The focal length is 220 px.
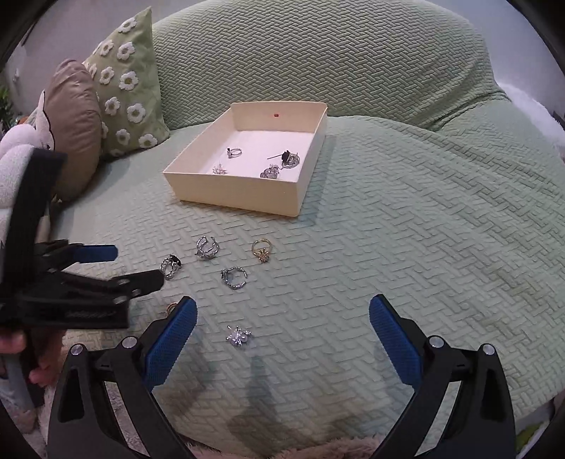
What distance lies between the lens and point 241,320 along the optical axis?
0.175m

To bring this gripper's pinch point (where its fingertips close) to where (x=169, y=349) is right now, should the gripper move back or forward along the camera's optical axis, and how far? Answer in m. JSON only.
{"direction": "back", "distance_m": 0.056}

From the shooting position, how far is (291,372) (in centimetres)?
14.6

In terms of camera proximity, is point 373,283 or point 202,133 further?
point 202,133

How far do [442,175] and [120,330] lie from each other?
43.0 cm

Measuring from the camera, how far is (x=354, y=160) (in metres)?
0.279

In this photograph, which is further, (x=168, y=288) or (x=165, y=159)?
(x=165, y=159)

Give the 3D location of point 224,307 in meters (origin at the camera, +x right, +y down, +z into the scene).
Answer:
(-0.050, 0.066, 0.182)

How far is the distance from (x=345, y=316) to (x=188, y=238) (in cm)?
18.4

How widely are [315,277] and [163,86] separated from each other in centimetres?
54.5

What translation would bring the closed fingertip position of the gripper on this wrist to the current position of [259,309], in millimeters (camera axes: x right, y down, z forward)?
(-19, 28, 50)

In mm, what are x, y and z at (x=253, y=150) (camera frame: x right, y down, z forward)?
(-44, -132, 322)

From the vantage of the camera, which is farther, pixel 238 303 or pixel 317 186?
pixel 317 186

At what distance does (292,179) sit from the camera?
0.268m

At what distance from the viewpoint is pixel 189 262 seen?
214 mm

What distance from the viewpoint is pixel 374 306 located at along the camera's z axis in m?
0.103

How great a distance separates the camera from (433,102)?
296mm

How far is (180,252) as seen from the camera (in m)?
0.223

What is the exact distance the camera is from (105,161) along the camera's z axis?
428 mm

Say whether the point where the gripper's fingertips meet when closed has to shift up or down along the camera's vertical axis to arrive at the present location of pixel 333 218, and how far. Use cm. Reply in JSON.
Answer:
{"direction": "up", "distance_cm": 5.4}

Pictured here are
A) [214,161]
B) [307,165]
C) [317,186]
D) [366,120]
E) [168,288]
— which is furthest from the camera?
[366,120]

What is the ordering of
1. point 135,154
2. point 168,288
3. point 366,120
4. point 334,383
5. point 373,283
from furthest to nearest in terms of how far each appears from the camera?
1. point 135,154
2. point 366,120
3. point 168,288
4. point 373,283
5. point 334,383

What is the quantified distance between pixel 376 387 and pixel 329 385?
0.038 m

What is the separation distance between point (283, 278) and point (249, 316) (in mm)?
46

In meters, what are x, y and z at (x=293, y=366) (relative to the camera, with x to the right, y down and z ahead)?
(0.010, 0.103, 0.148)

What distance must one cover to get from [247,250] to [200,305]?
0.071 meters

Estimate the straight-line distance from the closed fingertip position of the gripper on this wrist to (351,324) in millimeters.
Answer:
75
